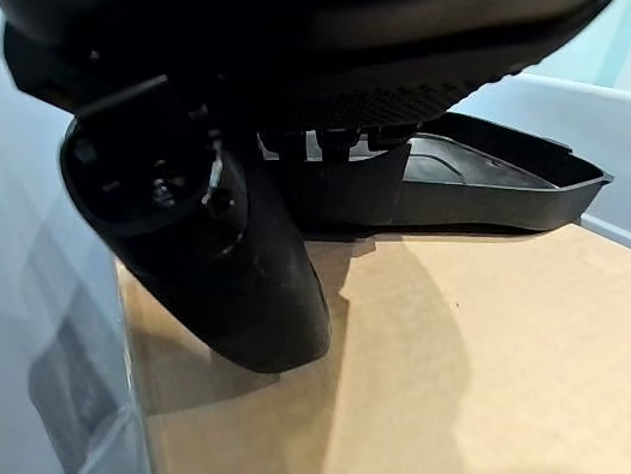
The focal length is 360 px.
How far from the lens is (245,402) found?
76 mm

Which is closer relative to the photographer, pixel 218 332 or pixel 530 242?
pixel 218 332

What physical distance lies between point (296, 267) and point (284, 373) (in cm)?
3.2

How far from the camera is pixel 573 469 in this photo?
0.263 ft

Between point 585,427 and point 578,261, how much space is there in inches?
3.29

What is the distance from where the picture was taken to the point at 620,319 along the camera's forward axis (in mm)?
123

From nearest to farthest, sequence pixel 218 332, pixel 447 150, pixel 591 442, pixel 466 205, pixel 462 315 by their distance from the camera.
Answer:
pixel 218 332 → pixel 591 442 → pixel 462 315 → pixel 466 205 → pixel 447 150

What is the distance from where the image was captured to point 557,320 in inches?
4.59

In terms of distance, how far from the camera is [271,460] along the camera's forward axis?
69mm

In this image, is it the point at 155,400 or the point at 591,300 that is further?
the point at 591,300

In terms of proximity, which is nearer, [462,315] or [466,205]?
[462,315]

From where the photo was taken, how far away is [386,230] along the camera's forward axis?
0.146m

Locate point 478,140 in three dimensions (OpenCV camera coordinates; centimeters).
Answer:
(11.6, -6.9, 26.8)

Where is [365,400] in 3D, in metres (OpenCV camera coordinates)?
(0.011, 0.037, 0.081)

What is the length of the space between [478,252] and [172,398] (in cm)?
11.9

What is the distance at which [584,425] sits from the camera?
88 millimetres

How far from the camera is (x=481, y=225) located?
0.526ft

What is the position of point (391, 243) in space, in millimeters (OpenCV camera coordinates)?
(29, 2, 141)

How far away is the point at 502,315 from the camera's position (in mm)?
114

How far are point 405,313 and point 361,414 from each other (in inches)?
1.54

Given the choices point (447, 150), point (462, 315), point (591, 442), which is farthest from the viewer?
point (447, 150)

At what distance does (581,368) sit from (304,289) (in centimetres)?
8.5

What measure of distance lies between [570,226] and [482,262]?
71 millimetres
